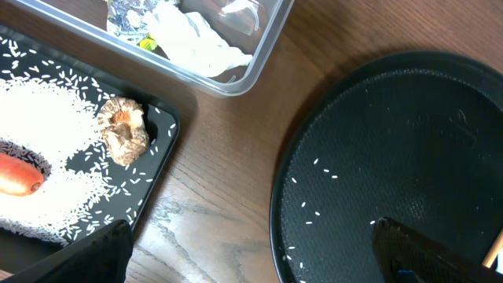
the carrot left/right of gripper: left
